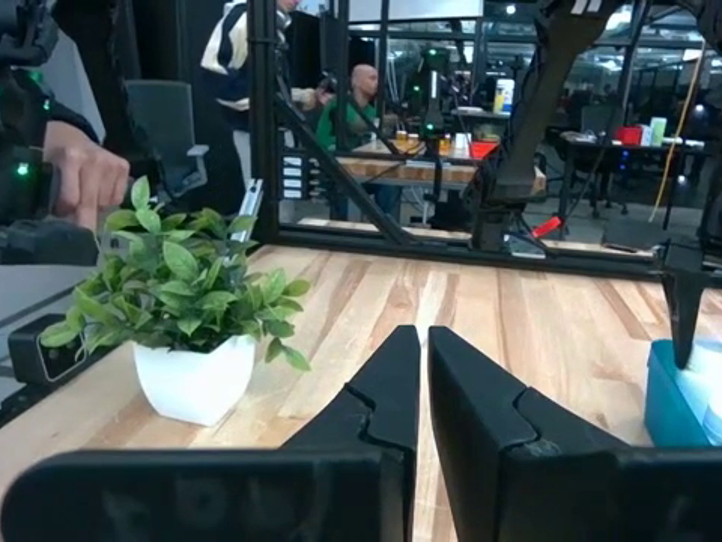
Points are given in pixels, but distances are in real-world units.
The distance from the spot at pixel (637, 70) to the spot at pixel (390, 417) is 4120 mm.
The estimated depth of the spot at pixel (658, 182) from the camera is 3419 mm.
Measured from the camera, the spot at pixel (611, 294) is 648 mm away.
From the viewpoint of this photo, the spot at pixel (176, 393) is 365 mm away.
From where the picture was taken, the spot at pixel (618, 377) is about 455 mm away.
